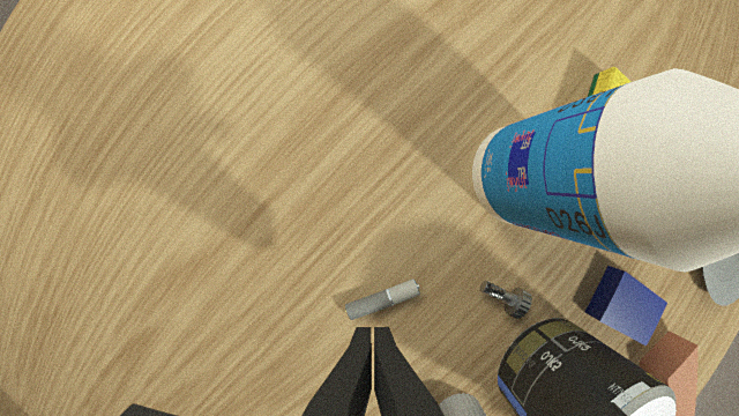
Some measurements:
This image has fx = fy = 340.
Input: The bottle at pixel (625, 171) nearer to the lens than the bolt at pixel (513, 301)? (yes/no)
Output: Yes.
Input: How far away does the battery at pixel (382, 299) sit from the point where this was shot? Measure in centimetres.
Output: 19.0 cm.
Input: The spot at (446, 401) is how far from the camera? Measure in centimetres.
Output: 20.5 cm.
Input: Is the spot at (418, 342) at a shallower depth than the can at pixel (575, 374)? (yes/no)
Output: No.
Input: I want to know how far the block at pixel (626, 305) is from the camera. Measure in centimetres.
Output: 18.9 cm.
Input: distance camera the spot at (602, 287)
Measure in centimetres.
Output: 20.2 cm.
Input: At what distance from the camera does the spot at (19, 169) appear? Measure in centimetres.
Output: 18.0 cm.
